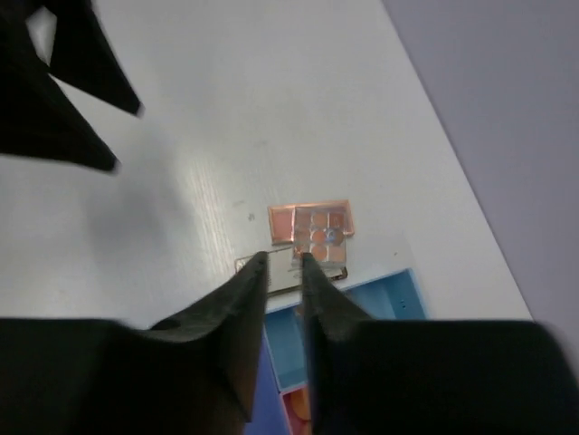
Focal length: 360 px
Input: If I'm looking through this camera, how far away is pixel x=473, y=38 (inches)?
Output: 17 inches
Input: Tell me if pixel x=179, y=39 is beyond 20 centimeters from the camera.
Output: Yes
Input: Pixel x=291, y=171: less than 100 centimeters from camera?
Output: Yes
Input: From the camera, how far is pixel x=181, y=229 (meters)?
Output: 0.43 meters
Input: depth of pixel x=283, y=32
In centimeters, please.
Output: 54 centimeters
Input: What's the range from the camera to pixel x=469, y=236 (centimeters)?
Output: 48 centimeters
